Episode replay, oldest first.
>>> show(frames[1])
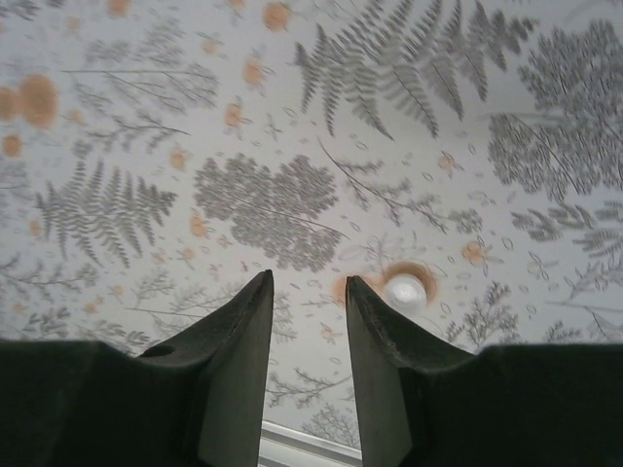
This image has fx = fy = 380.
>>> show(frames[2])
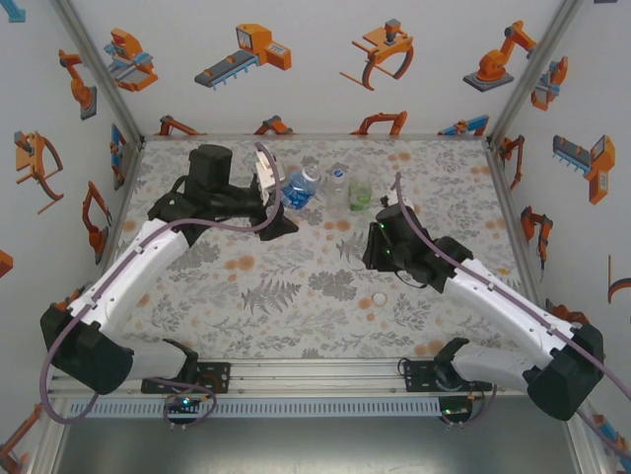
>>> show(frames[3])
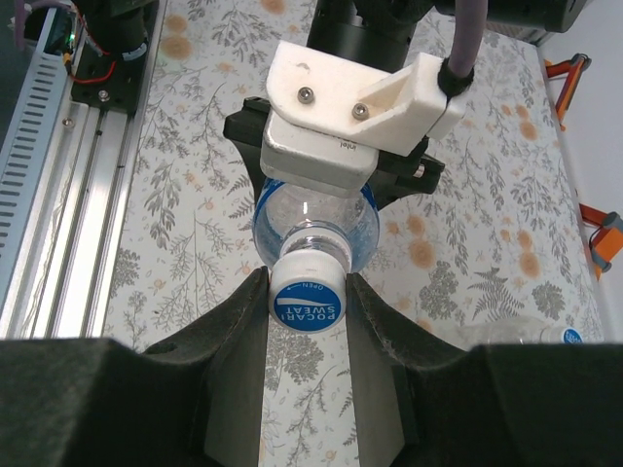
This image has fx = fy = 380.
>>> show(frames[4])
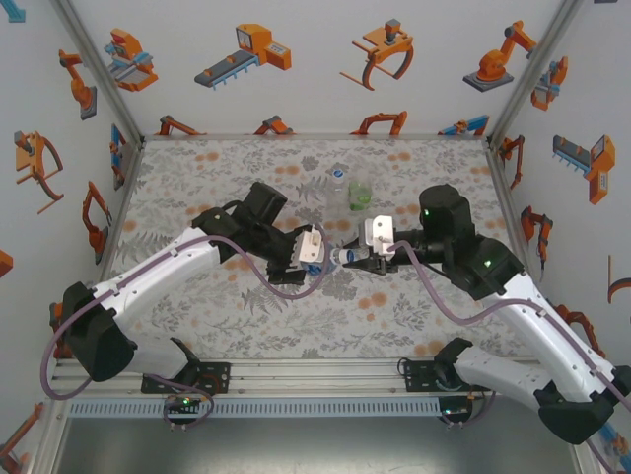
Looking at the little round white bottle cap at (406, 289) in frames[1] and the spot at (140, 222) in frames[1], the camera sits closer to the little round white bottle cap at (406, 289) in frames[1].
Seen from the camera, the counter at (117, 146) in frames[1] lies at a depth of 333 mm.
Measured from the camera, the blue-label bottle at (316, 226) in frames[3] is 159 mm away.
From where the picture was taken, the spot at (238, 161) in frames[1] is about 305 mm away.
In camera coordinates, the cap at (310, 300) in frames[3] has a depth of 136 mm.
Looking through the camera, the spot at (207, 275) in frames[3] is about 430 mm away.
